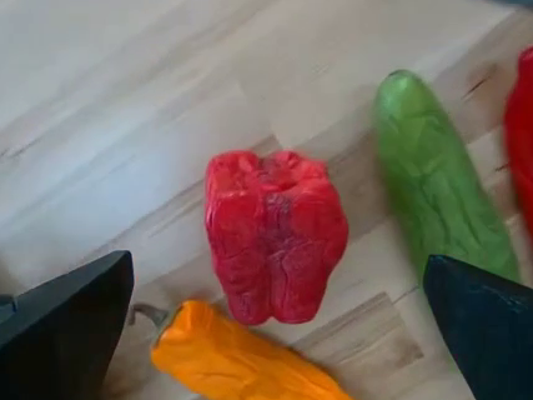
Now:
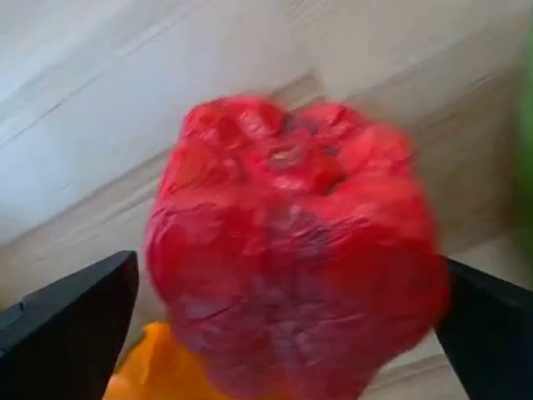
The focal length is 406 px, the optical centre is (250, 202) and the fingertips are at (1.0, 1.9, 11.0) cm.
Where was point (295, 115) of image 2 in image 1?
[265, 159]
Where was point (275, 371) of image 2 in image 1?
[272, 288]
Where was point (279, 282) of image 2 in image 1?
[271, 228]
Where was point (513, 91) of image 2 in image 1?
[375, 140]
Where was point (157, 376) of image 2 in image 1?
[197, 327]
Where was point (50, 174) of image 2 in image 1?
[112, 210]
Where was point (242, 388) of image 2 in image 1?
[253, 309]
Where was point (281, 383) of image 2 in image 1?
[275, 298]
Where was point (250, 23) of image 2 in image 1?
[234, 112]
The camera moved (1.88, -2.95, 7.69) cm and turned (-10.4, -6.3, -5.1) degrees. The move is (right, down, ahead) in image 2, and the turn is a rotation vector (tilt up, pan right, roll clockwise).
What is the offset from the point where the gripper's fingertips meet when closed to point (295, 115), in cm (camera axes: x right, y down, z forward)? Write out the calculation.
Same point in image 1: (265, 159)
Lens distortion: small
Without the rotation = (265, 159) rotated by (10.4, 6.3, 5.1) degrees = (319, 85)
Parallax in y = 85 - 115 = -30 px
Pixels from centre = 85 - 202 = -117 px
Depth = (focal length × move down - pixels from centre × move ahead) / parallax = (406 × (-2.95) - (-117) × 7.69) / (-30) = (-1197.7 - (-899.73)) / (-30) = -297.97 / (-30) = 9.9 cm
Right of the camera = (x - centre x) × depth / focal length = (295 - 250) × 9.9 / 406 = 1.1 cm
Down from the camera = (y - centre y) × depth / focal length = (115 - 202) × 9.9 / 406 = -2.1 cm
From the fingertips = (right, down, depth) - fingertips = (1.1, -2.1, 9.9) - (1.0, 1.9, 11.0) = (0.1, -4.0, -1.1) cm
Between the fingers? no
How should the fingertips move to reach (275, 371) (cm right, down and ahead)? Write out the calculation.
Same point in image 1: (272, 288)
Lens distortion: small
Without the rotation = (272, 288) rotated by (10.4, 6.3, 5.1) degrees = (312, 217)
Parallax in y = 217 - 371 = -154 px
Pixels from centre = 217 - 202 = 15 px
Depth = (focal length × move down - pixels from centre × move ahead) / parallax = (406 × (-2.95) - 15 × 7.69) / (-154) = (-1197.7 - 115.35) / (-154) = -1313.05 / (-154) = 8.5 cm
Right of the camera = (x - centre x) × depth / focal length = (275 - 250) × 8.5 / 406 = 0.5 cm
Down from the camera = (y - centre y) × depth / focal length = (371 - 202) × 8.5 / 406 = 3.5 cm
From the fingertips = (right, down, depth) - fingertips = (0.5, 3.5, 8.5) - (1.0, 1.9, 11.0) = (-0.5, 1.6, -2.5) cm
Between the fingers? maybe
